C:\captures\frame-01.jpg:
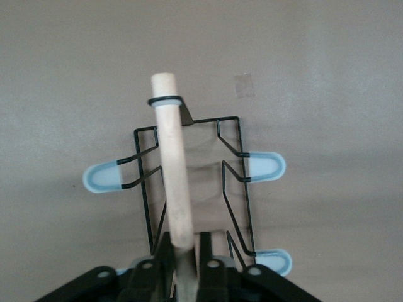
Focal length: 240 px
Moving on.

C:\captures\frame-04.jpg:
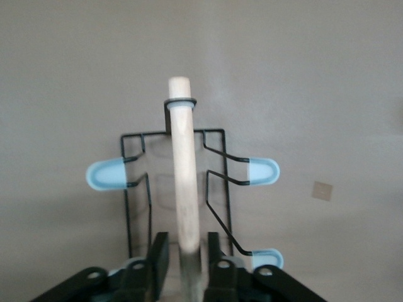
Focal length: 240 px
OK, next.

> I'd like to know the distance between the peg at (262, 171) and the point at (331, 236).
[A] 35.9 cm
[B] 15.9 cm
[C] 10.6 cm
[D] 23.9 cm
D
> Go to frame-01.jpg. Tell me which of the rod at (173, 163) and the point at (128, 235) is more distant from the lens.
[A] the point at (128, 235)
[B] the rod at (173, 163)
A
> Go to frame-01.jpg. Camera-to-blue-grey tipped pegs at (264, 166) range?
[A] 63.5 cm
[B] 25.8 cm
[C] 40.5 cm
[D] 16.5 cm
D
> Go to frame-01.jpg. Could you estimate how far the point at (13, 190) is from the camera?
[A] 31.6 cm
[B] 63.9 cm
A
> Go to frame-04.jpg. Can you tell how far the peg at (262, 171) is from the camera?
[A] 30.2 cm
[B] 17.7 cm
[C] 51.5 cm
B
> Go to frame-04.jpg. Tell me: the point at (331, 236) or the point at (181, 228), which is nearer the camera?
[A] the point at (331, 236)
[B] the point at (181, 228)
B
